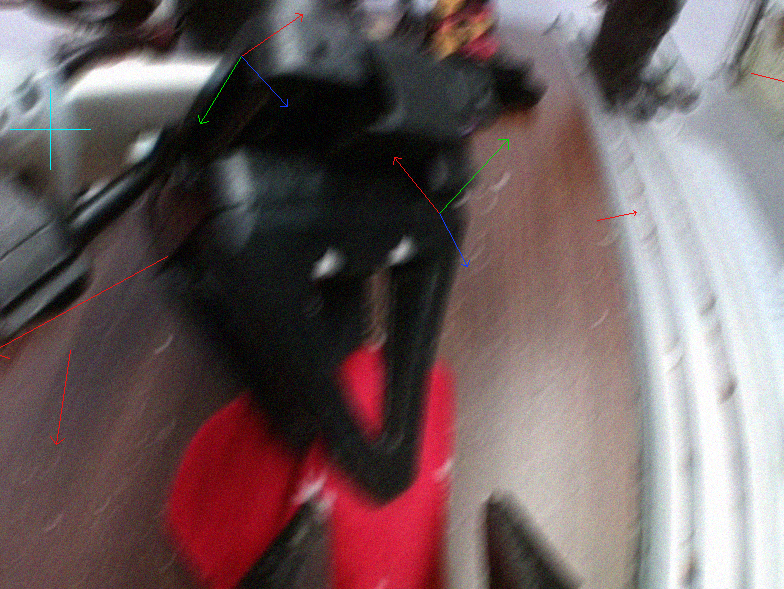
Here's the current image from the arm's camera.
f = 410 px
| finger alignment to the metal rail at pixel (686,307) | Right 5.6 inches, then up 0.5 inches |
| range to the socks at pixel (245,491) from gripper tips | 2.1 inches |
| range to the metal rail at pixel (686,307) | 7.0 inches |
